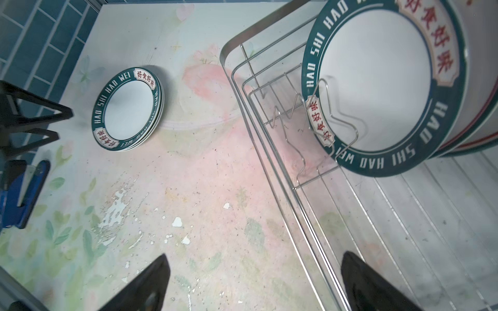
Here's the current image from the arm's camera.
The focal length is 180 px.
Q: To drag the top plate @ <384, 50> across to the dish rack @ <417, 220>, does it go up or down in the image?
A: Down
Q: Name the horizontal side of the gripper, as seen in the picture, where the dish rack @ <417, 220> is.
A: Right
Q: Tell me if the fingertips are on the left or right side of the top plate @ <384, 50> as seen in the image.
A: Left
